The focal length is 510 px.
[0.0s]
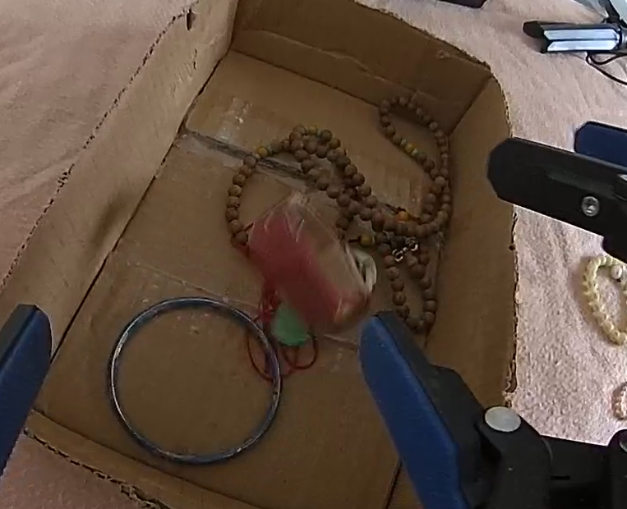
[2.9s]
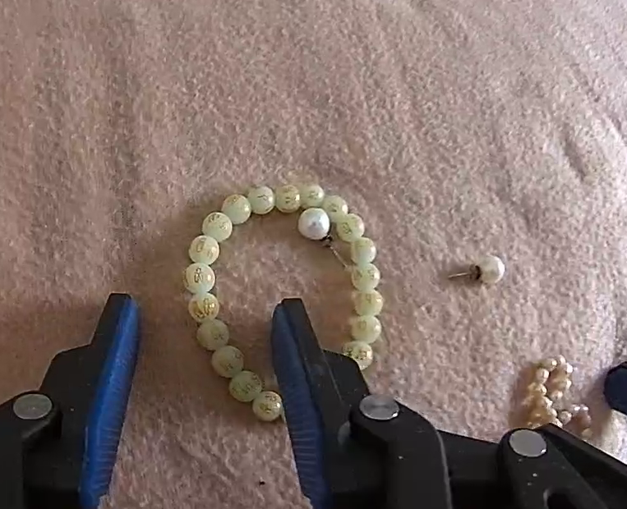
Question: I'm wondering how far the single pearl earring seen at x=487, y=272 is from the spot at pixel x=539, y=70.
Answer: around 0.109 meters

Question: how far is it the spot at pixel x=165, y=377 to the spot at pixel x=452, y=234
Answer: around 0.094 meters

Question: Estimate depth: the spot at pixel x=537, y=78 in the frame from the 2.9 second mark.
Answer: around 0.198 meters

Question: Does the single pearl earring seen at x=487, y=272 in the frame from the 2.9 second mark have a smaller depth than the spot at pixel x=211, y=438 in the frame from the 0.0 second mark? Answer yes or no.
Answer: yes

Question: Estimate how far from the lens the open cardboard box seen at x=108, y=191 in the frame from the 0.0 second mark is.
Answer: around 0.192 meters

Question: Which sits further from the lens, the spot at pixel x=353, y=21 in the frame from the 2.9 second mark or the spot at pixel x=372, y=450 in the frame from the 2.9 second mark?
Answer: the spot at pixel x=353, y=21 in the frame from the 2.9 second mark

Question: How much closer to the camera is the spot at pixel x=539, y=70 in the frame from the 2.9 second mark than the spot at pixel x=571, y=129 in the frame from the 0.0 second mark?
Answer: 0.174 meters

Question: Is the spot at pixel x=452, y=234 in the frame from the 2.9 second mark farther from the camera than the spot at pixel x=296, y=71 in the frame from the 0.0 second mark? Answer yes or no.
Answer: no

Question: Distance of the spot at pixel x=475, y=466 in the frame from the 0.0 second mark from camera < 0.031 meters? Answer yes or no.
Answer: no

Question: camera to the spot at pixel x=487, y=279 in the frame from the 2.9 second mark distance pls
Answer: around 0.152 meters

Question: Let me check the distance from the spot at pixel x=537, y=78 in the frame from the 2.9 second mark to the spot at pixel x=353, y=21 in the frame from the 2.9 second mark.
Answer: around 0.088 meters

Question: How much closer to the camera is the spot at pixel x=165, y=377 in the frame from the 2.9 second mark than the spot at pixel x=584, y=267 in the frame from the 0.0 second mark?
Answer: 0.188 meters

